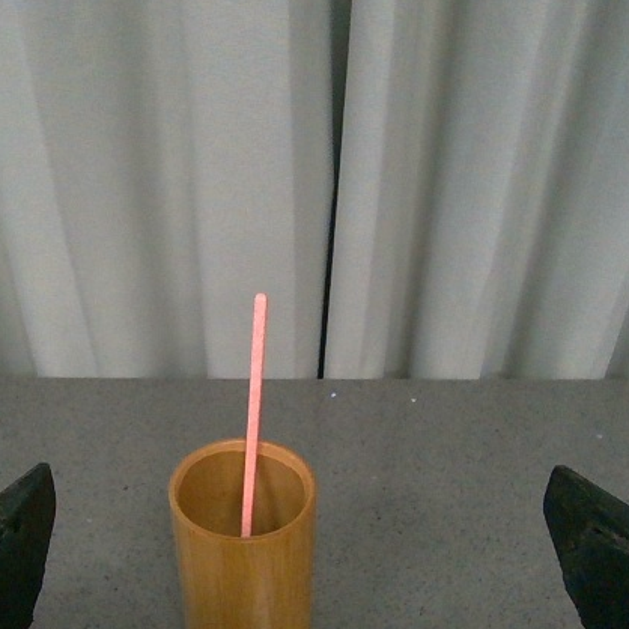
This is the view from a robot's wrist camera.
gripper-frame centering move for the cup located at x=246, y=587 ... left 0.5 centimetres, down 19.1 centimetres
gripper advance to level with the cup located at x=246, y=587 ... 12.8 centimetres
